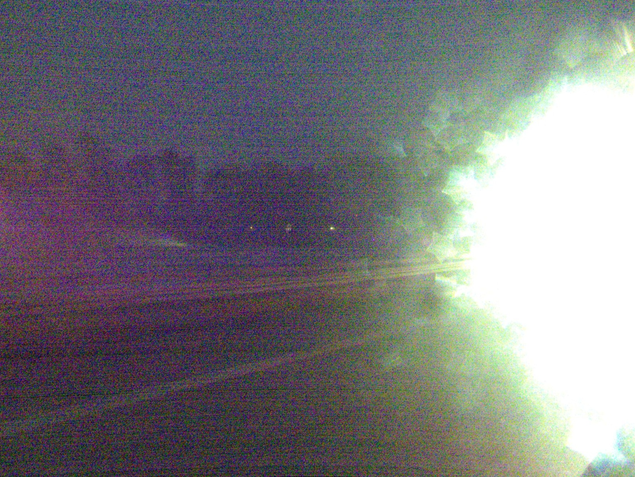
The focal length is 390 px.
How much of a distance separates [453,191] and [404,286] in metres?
18.4

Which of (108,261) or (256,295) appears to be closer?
(256,295)

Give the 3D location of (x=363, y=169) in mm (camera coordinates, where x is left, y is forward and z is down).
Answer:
(-2484, 21072, -3558)

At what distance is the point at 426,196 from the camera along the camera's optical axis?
178 feet

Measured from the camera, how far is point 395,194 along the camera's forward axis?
19.8m

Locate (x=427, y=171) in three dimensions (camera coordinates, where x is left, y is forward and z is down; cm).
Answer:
(-1420, 5065, -827)

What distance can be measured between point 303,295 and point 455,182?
69.8 feet

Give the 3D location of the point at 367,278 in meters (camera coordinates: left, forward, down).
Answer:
(-1.37, 10.84, 1.06)

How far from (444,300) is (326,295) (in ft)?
9.62

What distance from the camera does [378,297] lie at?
1059 cm

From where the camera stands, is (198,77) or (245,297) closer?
(198,77)

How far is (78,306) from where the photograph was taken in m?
6.28

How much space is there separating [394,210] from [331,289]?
1131 centimetres

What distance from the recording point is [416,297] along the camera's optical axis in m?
10.3

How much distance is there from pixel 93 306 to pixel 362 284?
6625 millimetres

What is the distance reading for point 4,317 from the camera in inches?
239

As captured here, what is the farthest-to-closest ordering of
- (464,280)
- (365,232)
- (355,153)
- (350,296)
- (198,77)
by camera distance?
(355,153) > (365,232) > (464,280) > (350,296) > (198,77)

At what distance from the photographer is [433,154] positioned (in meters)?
48.5

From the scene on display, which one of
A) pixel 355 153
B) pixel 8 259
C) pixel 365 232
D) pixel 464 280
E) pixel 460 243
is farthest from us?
pixel 8 259

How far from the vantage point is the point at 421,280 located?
1203 centimetres

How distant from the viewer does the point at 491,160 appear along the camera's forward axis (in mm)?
26040

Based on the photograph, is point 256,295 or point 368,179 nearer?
point 256,295

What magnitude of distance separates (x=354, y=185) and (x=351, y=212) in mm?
1570
